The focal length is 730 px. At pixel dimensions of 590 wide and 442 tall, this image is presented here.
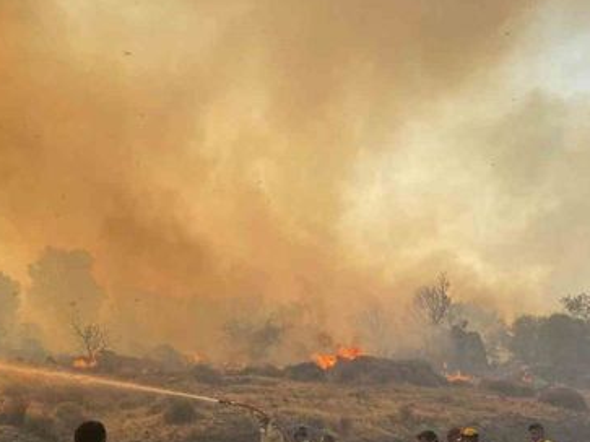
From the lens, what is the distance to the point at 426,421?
2742 centimetres

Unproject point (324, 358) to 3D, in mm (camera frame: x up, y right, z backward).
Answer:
(-9276, 1968, -49180)

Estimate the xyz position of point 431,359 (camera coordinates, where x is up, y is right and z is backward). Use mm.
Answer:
(-12440, 12188, -65230)

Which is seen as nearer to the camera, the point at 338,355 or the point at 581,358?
the point at 338,355

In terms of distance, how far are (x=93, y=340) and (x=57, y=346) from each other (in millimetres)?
15419

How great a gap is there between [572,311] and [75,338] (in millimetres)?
50069

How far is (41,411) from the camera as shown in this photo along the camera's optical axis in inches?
804

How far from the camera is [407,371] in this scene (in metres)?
43.3

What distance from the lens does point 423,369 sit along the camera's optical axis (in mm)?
44778

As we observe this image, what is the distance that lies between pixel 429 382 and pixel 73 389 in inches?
918

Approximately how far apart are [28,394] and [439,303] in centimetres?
5219

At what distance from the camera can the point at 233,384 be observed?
114 ft

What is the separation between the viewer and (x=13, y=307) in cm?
6756

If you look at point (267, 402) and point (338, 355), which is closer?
point (267, 402)

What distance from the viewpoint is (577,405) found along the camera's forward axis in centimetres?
3706

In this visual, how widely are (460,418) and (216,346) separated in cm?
3990

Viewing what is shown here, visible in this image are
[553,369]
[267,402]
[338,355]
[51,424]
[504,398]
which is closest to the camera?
[51,424]

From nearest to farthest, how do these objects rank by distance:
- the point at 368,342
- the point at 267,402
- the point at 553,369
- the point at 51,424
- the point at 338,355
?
the point at 51,424 < the point at 267,402 < the point at 338,355 < the point at 553,369 < the point at 368,342

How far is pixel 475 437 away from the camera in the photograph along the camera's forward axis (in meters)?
10.4

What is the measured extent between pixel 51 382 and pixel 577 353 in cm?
4897

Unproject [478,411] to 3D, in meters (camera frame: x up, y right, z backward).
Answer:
(-8.26, 7.93, -31.50)

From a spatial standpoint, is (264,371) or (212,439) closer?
(212,439)

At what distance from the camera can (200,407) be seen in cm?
2364
